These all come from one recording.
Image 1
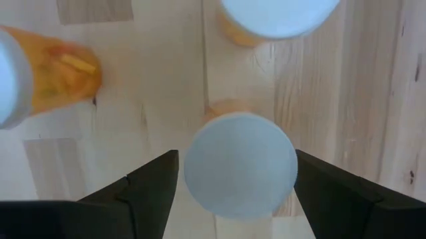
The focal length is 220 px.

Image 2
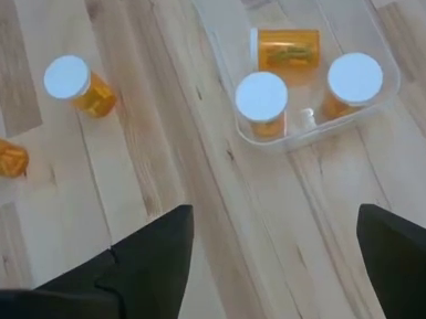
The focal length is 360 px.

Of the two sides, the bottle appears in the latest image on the left.
